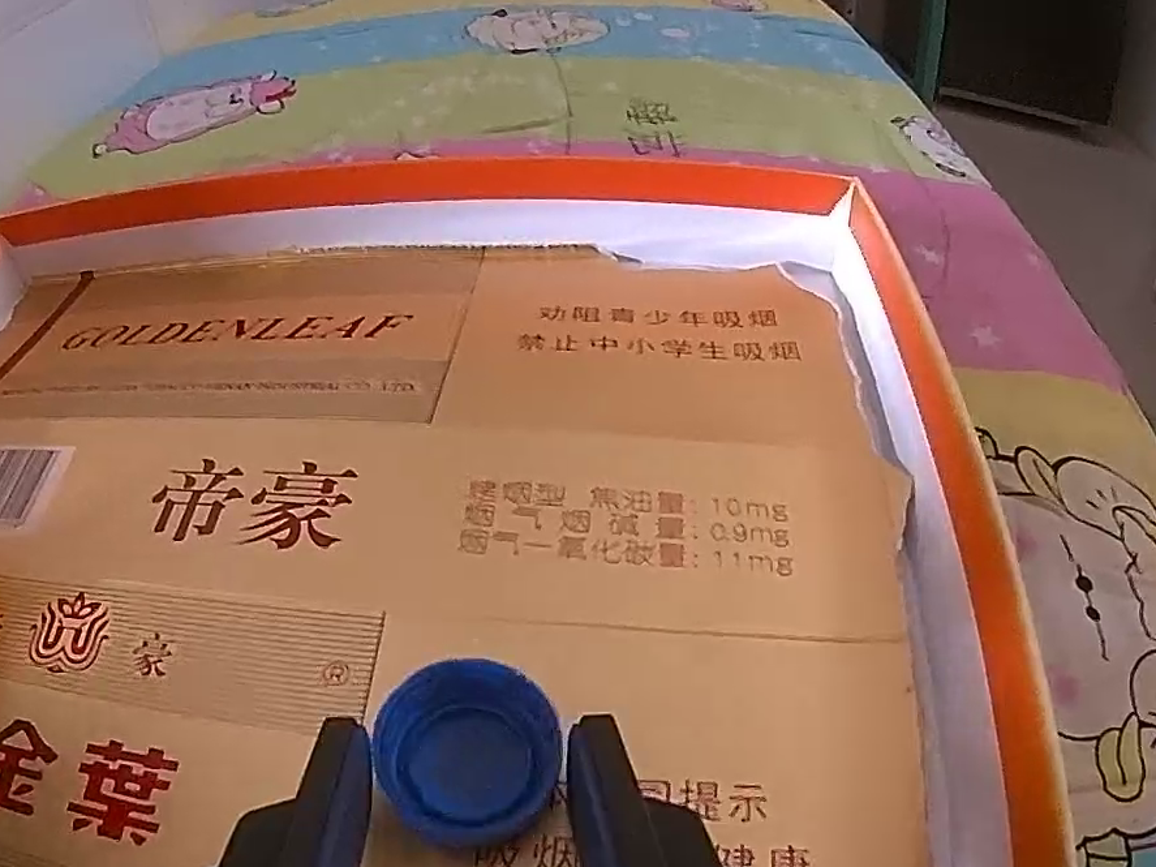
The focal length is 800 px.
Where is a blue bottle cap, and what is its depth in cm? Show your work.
Pixel: (468, 751)
Edge pixels: (467, 659), (467, 850)
Span in the image = 850 - 659 = 191 px
True span: about 3.1 cm
Distance = focal length * true span / span in the image = 800 * 3.1 / 191 = 13.0 cm
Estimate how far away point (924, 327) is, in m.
0.15
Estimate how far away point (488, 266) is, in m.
0.23
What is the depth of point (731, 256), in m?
0.22
